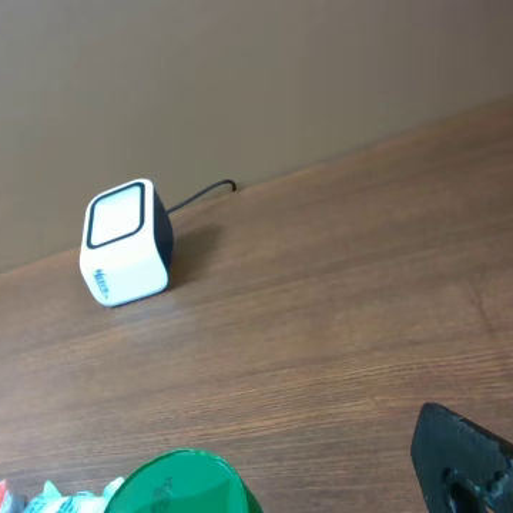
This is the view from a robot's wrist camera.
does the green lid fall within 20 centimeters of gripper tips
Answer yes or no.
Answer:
yes
